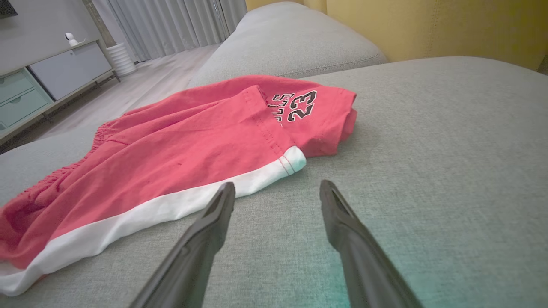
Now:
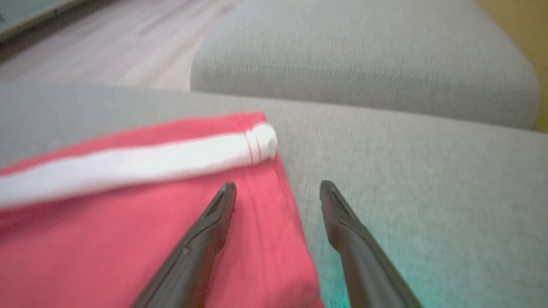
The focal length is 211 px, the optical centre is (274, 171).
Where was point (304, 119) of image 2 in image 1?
hidden
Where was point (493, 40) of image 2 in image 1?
[343, 43]
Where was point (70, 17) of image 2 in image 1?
[56, 116]
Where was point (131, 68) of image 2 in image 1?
hidden
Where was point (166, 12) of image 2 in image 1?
[143, 95]
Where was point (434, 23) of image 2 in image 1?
[311, 45]
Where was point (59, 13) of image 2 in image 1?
[46, 115]
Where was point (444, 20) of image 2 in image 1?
[317, 42]
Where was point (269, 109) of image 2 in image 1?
hidden
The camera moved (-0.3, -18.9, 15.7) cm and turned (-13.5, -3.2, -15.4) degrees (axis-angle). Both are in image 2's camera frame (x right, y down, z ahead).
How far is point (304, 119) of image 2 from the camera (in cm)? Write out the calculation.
Match in image 1: hidden, so can't triangulate
Estimated depth ≈ 15.2 cm
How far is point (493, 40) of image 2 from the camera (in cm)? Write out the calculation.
Match in image 1: (343, 43)
Lens distortion: too large to triangulate
Estimated depth ≈ 26.0 cm
